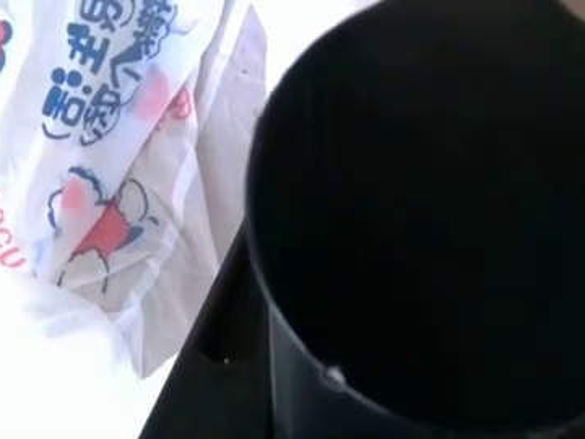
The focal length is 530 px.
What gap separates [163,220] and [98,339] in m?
0.073

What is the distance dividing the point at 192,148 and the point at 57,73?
0.090m

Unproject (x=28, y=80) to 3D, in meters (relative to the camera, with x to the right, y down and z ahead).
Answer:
(-0.141, -0.075, 0.294)

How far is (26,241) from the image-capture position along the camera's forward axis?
309 mm

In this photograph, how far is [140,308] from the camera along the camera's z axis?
11.70 inches

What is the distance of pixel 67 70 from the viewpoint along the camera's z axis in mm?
305

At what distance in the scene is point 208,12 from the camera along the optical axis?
287 millimetres

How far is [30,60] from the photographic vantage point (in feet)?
0.954

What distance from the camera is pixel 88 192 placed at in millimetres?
316

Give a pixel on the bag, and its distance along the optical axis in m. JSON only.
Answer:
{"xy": [21, 179], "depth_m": 0.303}

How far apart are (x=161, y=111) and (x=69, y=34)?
0.216 ft

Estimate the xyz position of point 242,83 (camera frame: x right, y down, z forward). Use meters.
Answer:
(-0.024, -0.069, 0.271)

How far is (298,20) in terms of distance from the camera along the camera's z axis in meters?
0.181

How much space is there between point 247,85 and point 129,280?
0.127 metres

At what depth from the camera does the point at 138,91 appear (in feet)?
0.999
